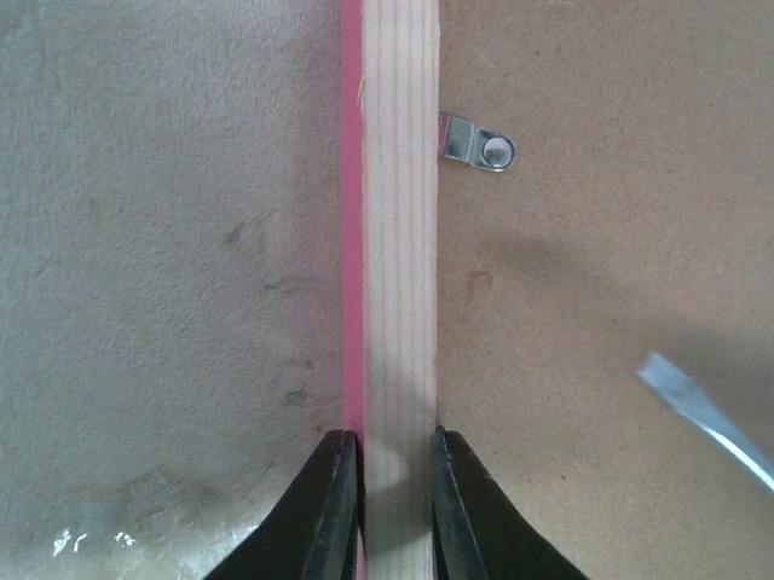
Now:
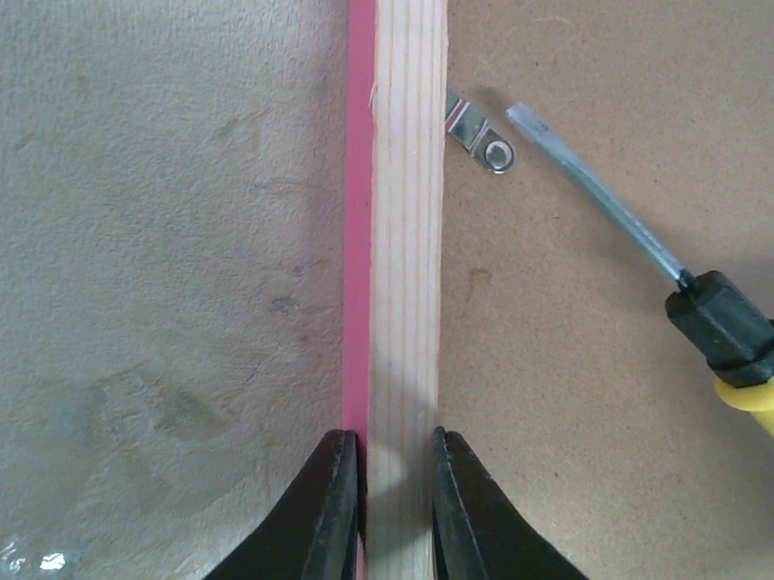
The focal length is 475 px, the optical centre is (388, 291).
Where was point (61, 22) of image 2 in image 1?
[70, 149]
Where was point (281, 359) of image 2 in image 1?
[296, 449]
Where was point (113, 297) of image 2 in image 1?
[134, 406]
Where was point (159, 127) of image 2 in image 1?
[168, 240]
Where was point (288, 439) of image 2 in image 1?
hidden
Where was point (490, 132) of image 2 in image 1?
moved
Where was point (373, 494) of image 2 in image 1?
moved
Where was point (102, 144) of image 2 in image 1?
[115, 262]
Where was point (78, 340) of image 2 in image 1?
[103, 447]
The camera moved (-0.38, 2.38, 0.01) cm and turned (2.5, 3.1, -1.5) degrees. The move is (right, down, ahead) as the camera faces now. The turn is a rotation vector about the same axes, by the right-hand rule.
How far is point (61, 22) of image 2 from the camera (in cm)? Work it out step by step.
Same point in image 1: (70, 149)
Lens distortion: small
Corrected for the turn = (70, 149) rotated by (-2.5, -3.1, 1.5) degrees = (39, 158)
Disparity in y = 158 - 22 = 136 px
Pixels from centre = 158 - 291 = -133 px
Depth = (focal length × move down - pixels from centre × move ahead) / disparity = (475 × 2.38 - (-133) × 0.01) / 136 = (1130.5 - (-1.33)) / 136 = 1131.83 / 136 = 8.3 cm
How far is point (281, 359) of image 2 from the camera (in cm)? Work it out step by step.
Same point in image 1: (296, 449)
Lens distortion: small
Corrected for the turn = (296, 449) rotated by (-2.5, -3.1, 1.5) degrees = (263, 472)
Disparity in y = 472 - 359 = 113 px
Pixels from centre = 472 - 291 = 181 px
Depth = (focal length × move down - pixels from centre × move ahead) / disparity = (475 × 2.38 - 181 × 0.01) / 113 = (1130.5 - 1.81) / 113 = 1128.69 / 113 = 10.0 cm
